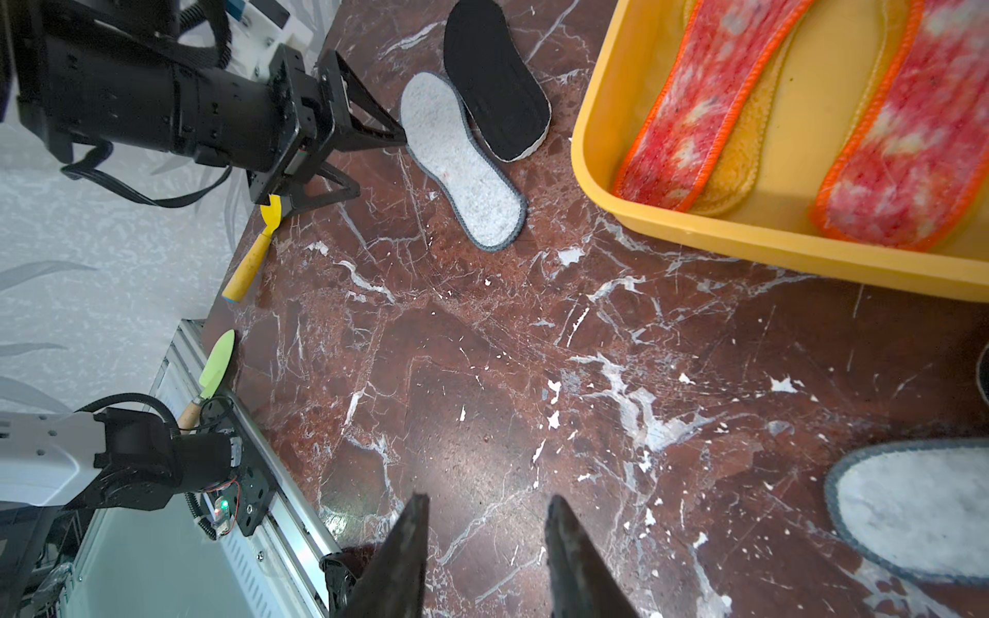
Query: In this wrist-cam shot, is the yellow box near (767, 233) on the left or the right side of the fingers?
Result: Right for the yellow box.
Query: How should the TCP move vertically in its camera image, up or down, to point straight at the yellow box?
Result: Up in the wrist-cam view.
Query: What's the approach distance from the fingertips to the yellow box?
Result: 9.9 cm forward.
